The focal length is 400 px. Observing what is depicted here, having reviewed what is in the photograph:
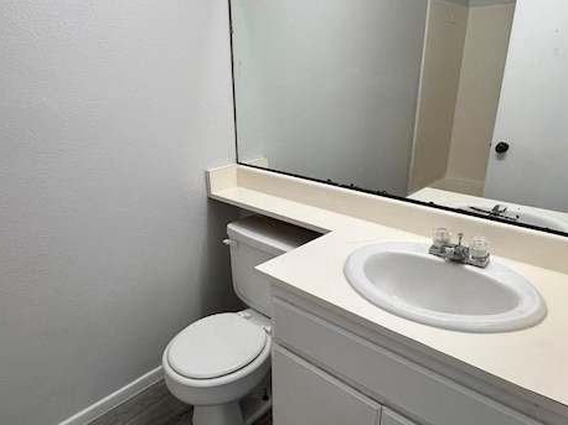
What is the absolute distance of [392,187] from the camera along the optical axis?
150cm

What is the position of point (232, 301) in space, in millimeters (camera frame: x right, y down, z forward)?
(-263, 458, 2036)

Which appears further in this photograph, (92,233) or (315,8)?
(315,8)

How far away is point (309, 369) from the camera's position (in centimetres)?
111

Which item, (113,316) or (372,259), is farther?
(113,316)

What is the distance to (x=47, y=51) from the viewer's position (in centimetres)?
121

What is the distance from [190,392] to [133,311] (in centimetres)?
50

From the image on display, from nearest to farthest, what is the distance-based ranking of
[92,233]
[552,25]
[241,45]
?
[552,25]
[92,233]
[241,45]

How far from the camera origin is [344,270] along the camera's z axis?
1.10 meters

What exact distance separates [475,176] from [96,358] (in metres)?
1.59

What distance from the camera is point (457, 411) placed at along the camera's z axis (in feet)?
2.72

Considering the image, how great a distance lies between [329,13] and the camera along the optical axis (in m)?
1.76

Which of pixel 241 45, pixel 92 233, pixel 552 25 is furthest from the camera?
pixel 241 45

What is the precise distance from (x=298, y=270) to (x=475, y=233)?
23.0 inches

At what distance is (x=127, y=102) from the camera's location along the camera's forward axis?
4.65 feet

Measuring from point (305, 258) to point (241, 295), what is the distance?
635 millimetres

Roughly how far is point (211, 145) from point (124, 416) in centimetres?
119

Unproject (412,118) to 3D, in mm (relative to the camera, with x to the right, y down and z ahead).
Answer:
(527, -386, 1633)

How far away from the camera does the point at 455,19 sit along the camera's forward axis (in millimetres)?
1396

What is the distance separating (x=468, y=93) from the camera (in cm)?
138

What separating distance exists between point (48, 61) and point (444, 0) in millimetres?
1363

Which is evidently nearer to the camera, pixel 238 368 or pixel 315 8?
pixel 238 368

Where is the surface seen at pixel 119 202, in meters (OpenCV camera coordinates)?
(-0.61, -0.04, 1.49)
